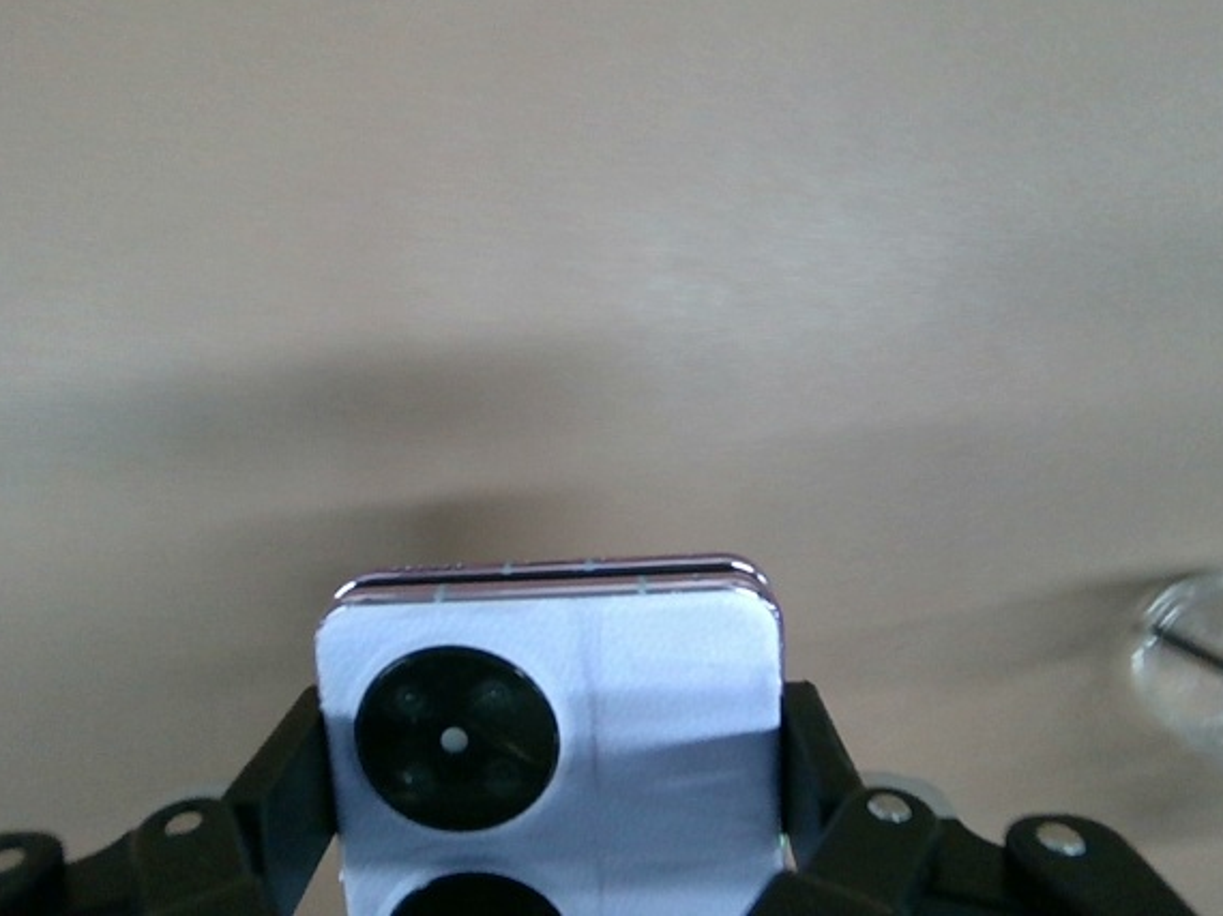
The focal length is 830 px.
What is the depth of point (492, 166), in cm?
26.6
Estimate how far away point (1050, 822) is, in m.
0.10
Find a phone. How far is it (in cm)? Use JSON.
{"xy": [552, 732], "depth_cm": 12.6}
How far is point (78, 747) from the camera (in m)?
0.28
